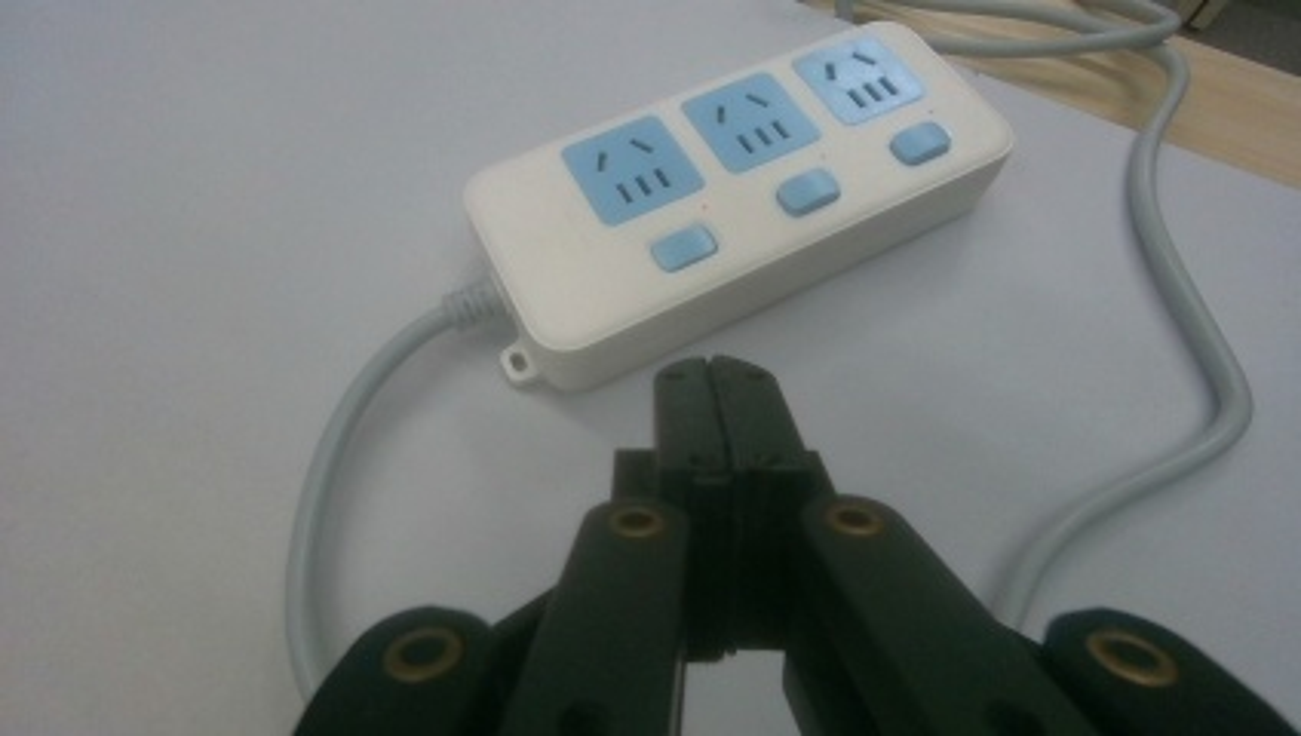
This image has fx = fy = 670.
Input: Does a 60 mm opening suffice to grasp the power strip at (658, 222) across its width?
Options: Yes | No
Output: No
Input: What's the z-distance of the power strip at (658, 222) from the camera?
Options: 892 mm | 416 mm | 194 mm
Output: 194 mm
